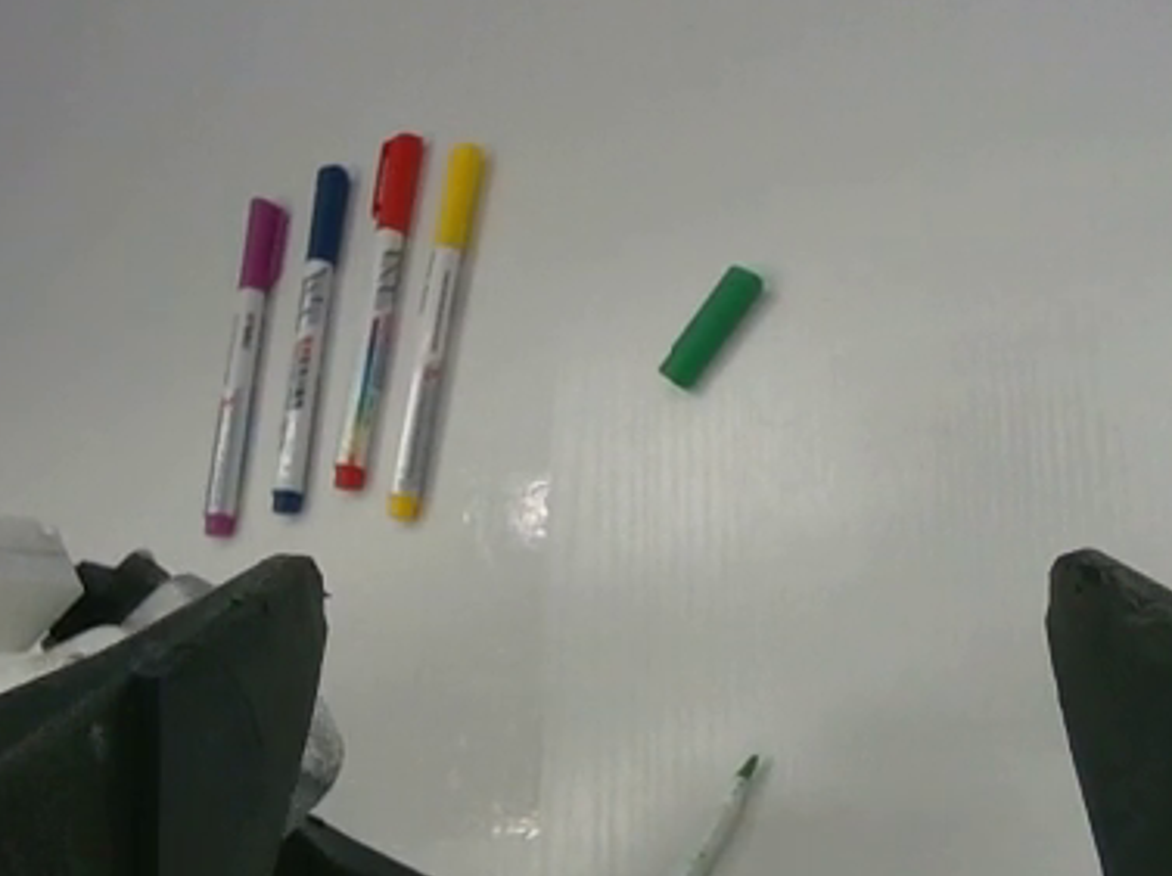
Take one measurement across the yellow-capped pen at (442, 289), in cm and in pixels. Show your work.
Real size ≈ 14.2 cm
Opposite edges: (400, 520), (470, 144)
Size in pixels = √((470 − 400)² + (520 − 144)²) = 382 px
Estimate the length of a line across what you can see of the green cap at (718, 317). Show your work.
Real size ≈ 4.1 cm
Opposite edges: (671, 382), (751, 274)
Size in pixels = √((751 − 671)² + (382 − 274)²) = 134 px
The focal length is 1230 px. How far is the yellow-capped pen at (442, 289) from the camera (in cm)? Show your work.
Distance from the camera = focal length × real size / size in pixels = 1230 × 14.2 / 382 = 45.7 cm
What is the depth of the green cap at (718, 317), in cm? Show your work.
Distance from the camera = focal length × real size / size in pixels = 1230 × 4.1 / 134 = 37.6 cm
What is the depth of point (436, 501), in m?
0.415
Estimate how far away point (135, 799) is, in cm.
10.0
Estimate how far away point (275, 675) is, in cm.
13.4
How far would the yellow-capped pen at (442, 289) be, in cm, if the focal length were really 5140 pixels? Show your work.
Distance from the camera = focal length × real size / size in pixels = 5140 × 14.2 / 382 = 191.1 cm
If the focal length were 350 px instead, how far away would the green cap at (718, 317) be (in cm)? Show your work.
Distance from the camera = focal length × real size / size in pixels = 350 × 4.1 / 134 = 10.7 cm
